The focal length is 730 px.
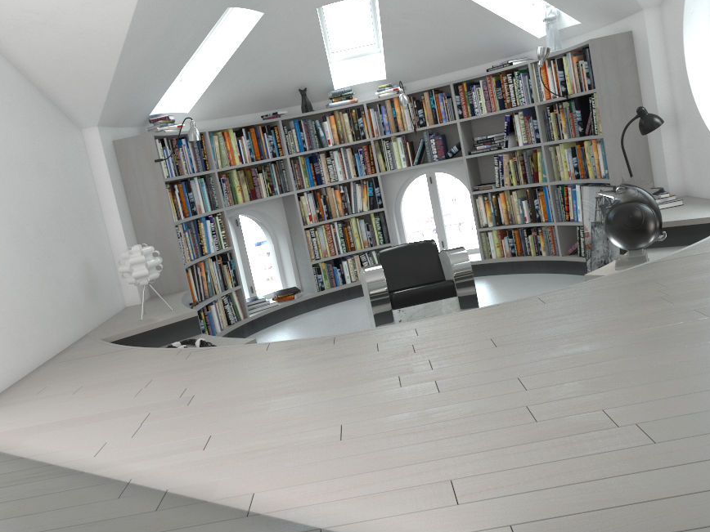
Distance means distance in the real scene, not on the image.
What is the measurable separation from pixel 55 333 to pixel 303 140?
3779mm

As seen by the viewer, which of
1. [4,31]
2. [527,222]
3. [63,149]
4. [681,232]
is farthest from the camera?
[527,222]

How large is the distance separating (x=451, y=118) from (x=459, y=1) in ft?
4.16

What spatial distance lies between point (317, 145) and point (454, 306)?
2844 millimetres

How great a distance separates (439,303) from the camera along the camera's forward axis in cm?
561

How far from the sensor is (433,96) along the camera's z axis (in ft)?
24.7

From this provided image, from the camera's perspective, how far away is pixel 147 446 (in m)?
2.56

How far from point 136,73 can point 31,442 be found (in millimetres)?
3367

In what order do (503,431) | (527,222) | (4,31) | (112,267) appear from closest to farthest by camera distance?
(503,431) < (4,31) < (112,267) < (527,222)

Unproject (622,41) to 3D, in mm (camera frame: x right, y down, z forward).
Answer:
(2152, -1809, 5865)

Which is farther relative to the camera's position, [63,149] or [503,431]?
[63,149]

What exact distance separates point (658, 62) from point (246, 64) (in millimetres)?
3618

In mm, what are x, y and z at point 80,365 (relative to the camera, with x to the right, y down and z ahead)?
(-1557, 566, 4078)

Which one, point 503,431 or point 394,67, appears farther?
point 394,67

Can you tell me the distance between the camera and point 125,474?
92.4 inches

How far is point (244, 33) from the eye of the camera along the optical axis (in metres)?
6.52

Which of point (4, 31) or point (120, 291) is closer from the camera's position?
point (4, 31)

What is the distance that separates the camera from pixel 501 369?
2631 millimetres

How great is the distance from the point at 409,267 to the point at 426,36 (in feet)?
8.45

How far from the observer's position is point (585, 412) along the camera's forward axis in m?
2.13

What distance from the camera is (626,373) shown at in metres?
2.36

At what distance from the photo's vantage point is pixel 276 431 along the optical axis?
2456 millimetres

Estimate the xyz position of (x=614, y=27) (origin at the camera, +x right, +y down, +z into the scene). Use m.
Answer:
(2.18, -2.01, 6.12)
